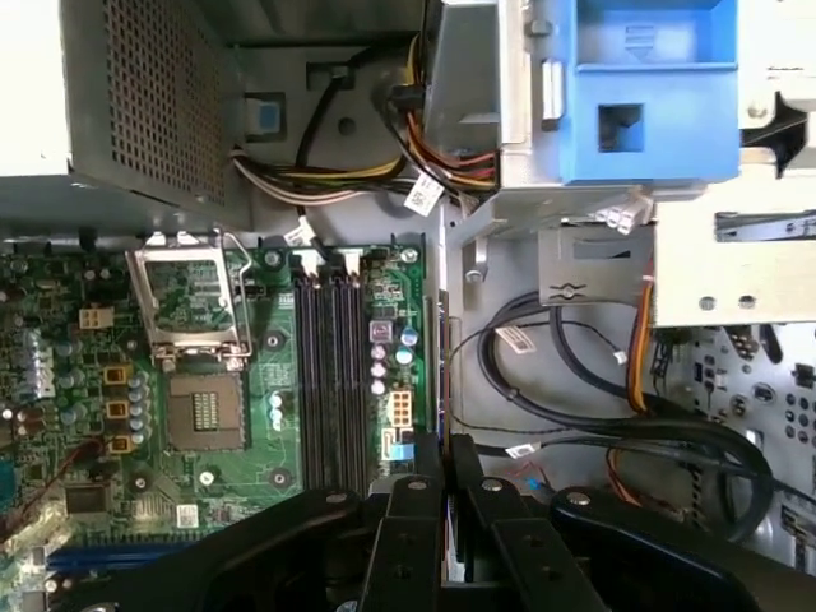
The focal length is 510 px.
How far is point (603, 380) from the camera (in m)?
0.260
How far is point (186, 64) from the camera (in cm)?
19.2
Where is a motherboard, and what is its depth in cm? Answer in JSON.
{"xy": [154, 430], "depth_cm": 26.7}
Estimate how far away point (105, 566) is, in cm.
26.9
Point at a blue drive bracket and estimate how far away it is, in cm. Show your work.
Location: (650, 66)
Edge pixels: (566, 92), (737, 88)
Size in the image = √((737 − 566)² + (92 − 88)²) = 171 px
Physical size ≈ 3.9 cm
Distance from the camera = focal length × physical size ÷ size in the image = 510 × 3.9 ÷ 171 = 11.6 cm
